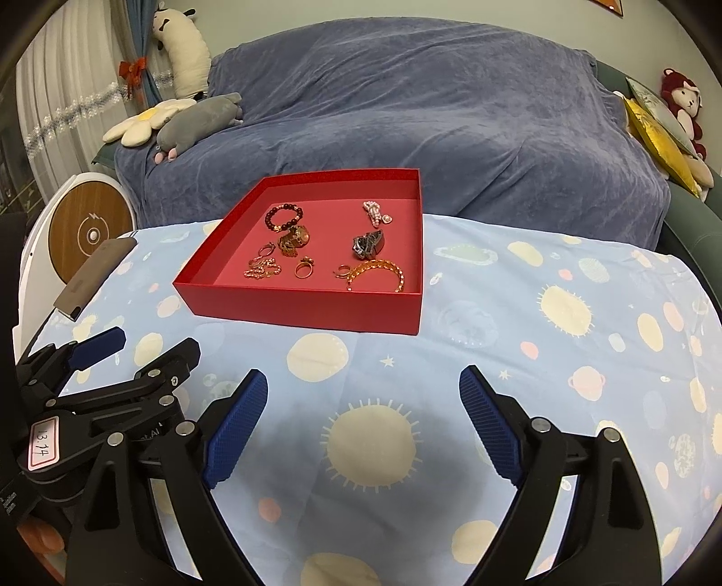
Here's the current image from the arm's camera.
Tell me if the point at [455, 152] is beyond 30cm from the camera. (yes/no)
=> Yes.
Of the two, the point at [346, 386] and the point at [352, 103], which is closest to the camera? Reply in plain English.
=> Closer: the point at [346, 386]
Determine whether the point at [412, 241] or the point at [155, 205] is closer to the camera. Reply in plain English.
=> The point at [412, 241].
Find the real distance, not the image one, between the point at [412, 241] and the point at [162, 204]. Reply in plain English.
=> It's about 106.4cm.
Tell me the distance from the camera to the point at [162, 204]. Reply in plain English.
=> Estimated at 86.7cm.
